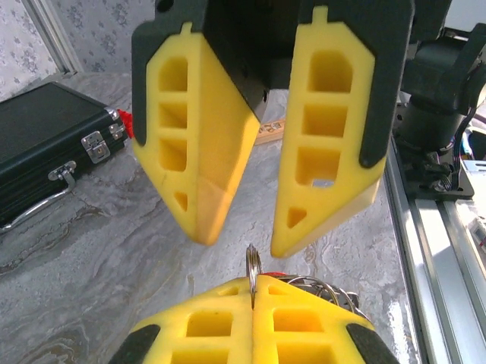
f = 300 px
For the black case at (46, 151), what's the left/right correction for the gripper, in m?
0.246 m left.
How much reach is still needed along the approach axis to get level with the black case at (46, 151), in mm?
265 mm.
